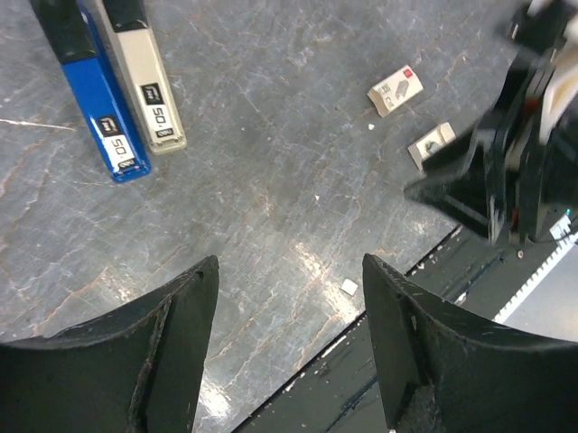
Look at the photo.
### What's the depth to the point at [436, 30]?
Approximately 40.6 centimetres

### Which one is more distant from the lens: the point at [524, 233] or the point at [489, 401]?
The point at [524, 233]

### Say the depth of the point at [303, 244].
Approximately 34.6 centimetres

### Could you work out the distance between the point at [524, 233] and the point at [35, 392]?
Approximately 25.5 centimetres

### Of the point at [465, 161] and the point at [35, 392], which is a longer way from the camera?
The point at [465, 161]

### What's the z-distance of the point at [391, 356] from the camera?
Approximately 10.7 centimetres

